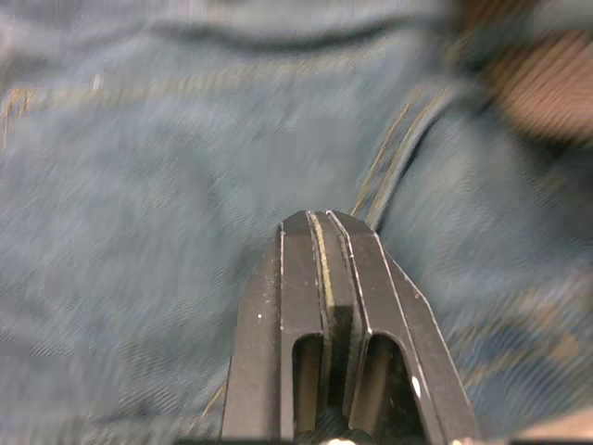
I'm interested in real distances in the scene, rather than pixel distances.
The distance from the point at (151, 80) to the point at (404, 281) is 15.7 centimeters.
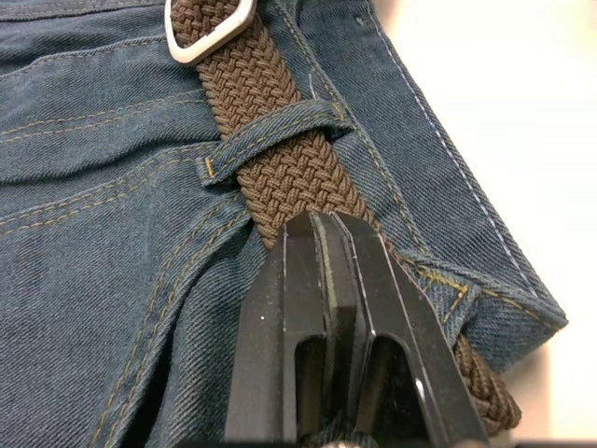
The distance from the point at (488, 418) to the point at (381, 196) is 6.3 centimeters.
